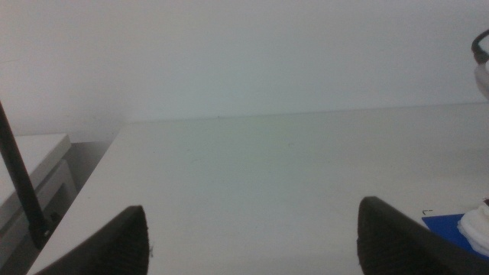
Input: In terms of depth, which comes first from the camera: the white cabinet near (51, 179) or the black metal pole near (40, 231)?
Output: the black metal pole
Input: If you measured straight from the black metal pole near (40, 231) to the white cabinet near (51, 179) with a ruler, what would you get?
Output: 13 centimetres
